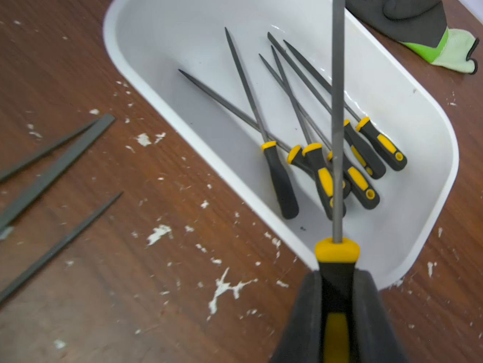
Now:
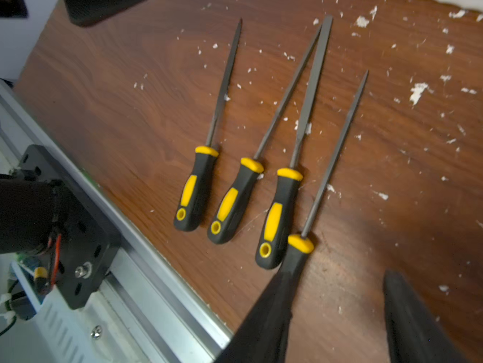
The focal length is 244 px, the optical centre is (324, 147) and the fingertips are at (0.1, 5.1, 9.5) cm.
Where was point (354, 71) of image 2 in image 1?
[106, 186]
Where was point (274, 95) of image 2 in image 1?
out of view
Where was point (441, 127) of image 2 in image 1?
[162, 276]
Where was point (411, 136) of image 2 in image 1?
[128, 278]
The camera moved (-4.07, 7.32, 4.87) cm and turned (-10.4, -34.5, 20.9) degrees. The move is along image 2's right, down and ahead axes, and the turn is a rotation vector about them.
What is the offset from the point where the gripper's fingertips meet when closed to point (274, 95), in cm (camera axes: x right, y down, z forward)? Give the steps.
In image 1: out of view, so can't triangulate
Depth ≈ 20.4 cm
Right of the camera ≈ -4.2 cm
Down from the camera ≈ -4.1 cm
Offset = (right, down, depth) - fingertips = (-4.2, -4.1, 20.4) - (0.1, 5.1, 9.5) = (-4.3, -9.2, 10.9) cm
Would the fingertips close on that exact spot? no
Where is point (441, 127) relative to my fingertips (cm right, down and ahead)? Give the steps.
In image 1: (162, 276)
Lens distortion: small, but non-square pixels can throw off triangulation
Depth ≈ 15.4 cm
Right of the camera = (x - centre x) · depth / focal length = (441 - 324) · 15.4 / 244 = 7.4 cm
Down from the camera = (y - centre y) · depth / focal length = (127 - 147) · 15.4 / 244 = -1.3 cm
Offset = (right, down, depth) - fingertips = (7.4, -1.3, 15.4) - (0.1, 5.1, 9.5) = (7.3, -6.4, 5.9) cm
Would the fingertips close on that exact spot? no
